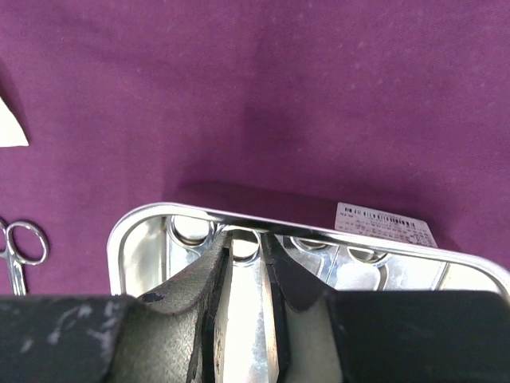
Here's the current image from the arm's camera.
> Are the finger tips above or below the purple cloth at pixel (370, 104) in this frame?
below
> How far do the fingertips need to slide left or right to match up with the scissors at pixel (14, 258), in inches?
left by 5.7in
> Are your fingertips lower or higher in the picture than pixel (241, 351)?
higher
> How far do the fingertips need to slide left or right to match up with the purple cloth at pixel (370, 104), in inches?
right by 2.1in
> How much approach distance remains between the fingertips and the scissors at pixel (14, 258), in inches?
0.5in
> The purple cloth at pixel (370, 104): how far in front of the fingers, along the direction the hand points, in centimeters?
3.2cm
